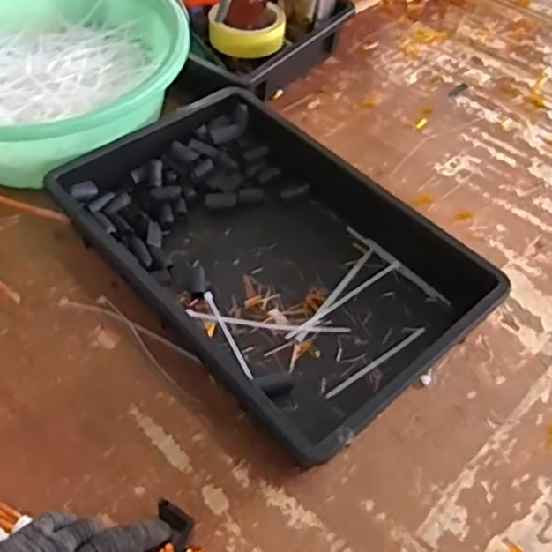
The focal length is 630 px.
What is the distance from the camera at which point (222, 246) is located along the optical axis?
24.71 inches

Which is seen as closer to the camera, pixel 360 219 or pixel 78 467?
pixel 78 467

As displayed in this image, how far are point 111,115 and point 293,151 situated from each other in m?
0.198

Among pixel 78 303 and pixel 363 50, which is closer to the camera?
pixel 78 303

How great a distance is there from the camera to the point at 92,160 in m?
0.617

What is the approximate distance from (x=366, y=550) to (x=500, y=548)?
97mm

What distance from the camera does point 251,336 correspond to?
1.842ft

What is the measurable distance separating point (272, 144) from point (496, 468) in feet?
1.260

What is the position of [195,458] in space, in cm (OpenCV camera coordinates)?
(-6.3, 14.1, 49.3)

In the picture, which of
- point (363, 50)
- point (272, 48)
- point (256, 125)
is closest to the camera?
point (256, 125)

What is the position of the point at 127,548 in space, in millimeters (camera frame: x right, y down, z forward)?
(-92, 168, 393)

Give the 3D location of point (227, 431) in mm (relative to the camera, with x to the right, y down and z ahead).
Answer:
(-40, 124, 509)

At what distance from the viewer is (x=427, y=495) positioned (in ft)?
1.603

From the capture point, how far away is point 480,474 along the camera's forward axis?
50.3 centimetres

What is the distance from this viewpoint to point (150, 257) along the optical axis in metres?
0.588

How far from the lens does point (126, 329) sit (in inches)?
22.19

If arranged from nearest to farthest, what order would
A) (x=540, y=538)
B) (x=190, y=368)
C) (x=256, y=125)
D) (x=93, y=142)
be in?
(x=540, y=538) → (x=190, y=368) → (x=93, y=142) → (x=256, y=125)

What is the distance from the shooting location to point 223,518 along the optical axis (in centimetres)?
46.7

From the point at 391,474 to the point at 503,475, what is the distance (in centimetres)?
8.8

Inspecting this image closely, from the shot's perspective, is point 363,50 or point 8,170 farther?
point 363,50

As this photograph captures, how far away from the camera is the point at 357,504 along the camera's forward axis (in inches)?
18.84

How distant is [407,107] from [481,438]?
1.460ft

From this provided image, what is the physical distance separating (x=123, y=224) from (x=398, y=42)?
51.6cm
